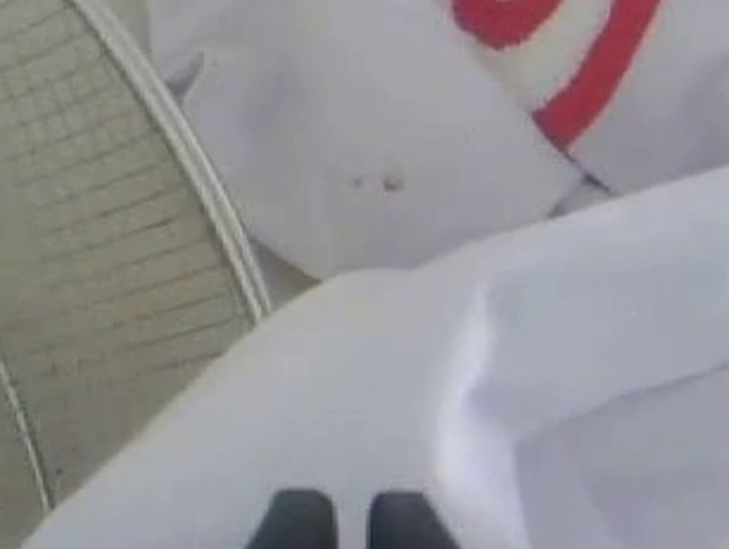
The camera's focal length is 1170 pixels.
**Give me the range from the camera to the surface at x=65, y=77.**
~0.300 m

**Give me the range from the camera to the surface at x=157, y=293.**
~0.303 m

**Give me the range from the camera to the surface at x=376, y=17.**
~0.290 m

**Give me the range from the camera to the surface at x=609, y=186.**
~0.309 m

**Give me the range from the camera to the surface at x=81, y=284.**
~0.297 m

**Give me the range from the camera to the surface at x=302, y=229.**
~0.303 m

